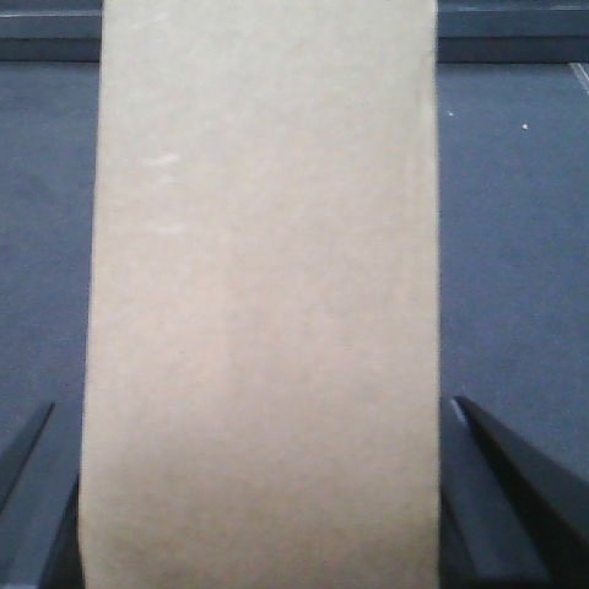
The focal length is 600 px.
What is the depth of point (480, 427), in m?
0.092
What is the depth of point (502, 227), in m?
0.643
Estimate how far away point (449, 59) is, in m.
0.964
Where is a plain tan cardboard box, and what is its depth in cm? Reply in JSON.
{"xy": [260, 420], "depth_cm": 7.9}
